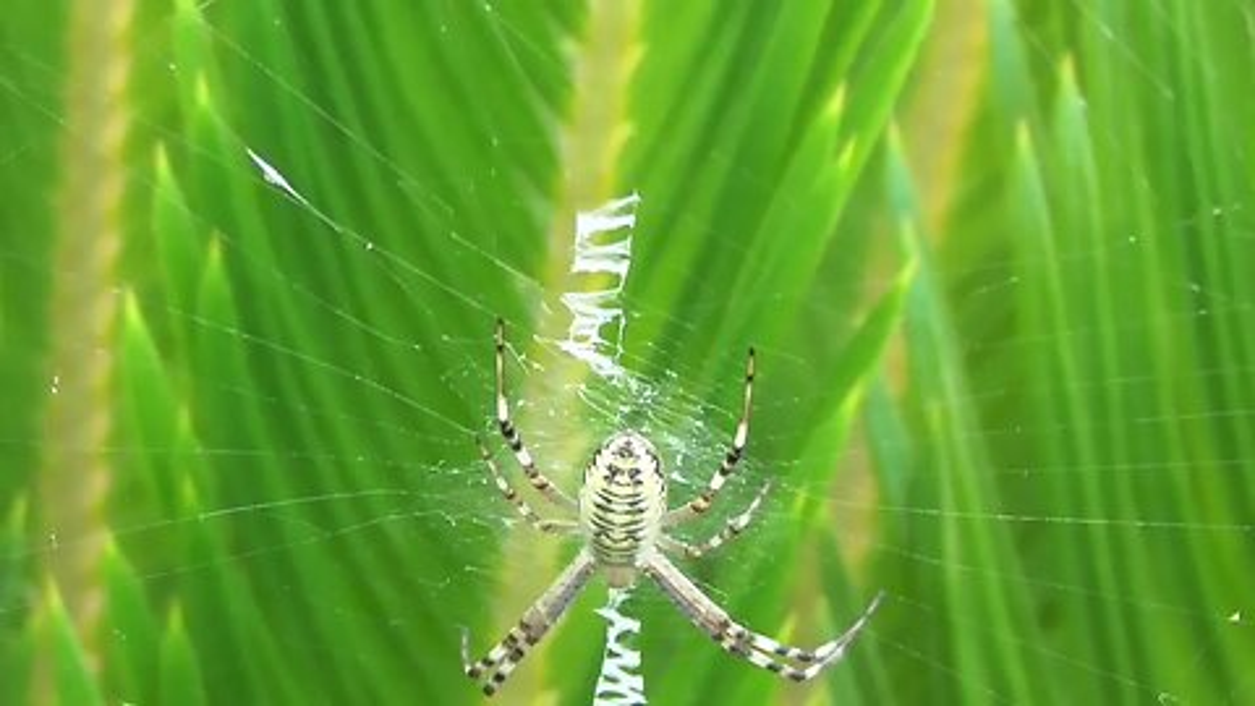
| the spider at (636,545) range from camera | 23.2 cm. |
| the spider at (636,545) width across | 3.8 cm. |
